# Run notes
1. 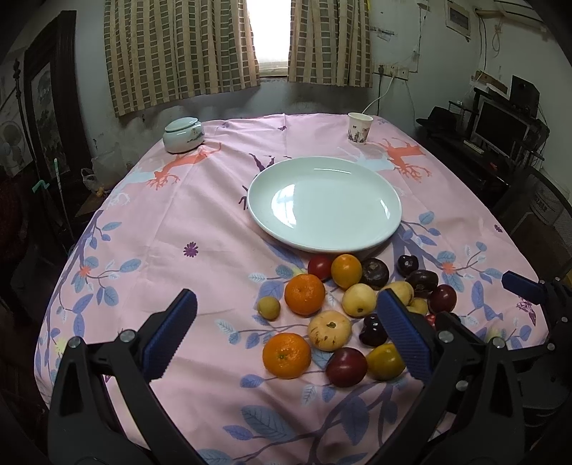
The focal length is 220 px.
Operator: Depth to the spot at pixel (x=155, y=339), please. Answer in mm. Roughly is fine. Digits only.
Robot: 65
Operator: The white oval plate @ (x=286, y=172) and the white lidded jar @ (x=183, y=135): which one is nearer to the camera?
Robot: white oval plate
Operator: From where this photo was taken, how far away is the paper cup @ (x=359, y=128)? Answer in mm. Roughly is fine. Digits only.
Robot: 535
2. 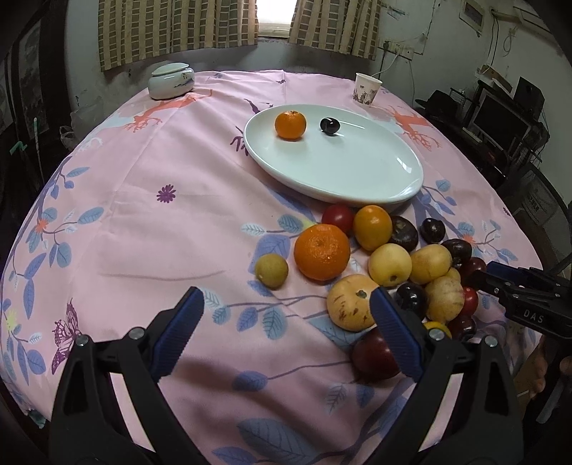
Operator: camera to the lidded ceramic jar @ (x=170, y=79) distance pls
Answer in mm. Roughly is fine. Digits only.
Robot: 412
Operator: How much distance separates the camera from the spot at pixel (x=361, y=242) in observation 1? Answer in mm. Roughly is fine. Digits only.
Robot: 306
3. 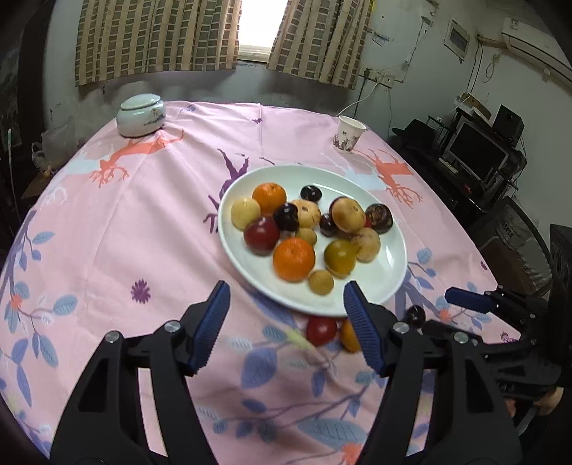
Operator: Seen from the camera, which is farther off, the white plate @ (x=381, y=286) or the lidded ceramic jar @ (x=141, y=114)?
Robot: lidded ceramic jar
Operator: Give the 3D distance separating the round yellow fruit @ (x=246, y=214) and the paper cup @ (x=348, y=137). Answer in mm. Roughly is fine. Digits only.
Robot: 364
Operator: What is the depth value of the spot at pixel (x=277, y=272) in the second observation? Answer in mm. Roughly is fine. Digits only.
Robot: 161
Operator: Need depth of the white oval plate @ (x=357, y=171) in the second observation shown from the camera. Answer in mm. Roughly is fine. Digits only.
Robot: 279
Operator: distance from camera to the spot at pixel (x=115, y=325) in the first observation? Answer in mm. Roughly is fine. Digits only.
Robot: 204
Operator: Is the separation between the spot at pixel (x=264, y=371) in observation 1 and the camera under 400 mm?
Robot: yes
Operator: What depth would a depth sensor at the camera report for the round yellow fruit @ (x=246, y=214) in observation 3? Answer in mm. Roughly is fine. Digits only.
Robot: 252
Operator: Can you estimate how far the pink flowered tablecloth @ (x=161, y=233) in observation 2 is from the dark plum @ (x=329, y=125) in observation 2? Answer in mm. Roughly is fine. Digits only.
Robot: 286
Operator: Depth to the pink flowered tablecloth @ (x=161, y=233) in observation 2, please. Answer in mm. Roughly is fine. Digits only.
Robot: 191
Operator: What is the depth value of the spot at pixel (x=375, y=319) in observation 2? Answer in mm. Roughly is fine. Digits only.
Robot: 99
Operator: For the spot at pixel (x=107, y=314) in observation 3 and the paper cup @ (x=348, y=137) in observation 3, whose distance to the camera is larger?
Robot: paper cup @ (x=348, y=137) in observation 3
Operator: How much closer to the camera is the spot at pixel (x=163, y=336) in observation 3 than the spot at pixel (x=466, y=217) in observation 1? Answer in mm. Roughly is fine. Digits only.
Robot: 266
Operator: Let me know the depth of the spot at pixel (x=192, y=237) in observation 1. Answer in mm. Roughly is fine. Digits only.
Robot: 328
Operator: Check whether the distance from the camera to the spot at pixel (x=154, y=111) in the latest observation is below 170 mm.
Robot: no
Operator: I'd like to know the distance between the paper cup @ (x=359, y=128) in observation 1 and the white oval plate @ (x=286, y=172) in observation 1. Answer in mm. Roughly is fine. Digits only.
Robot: 281
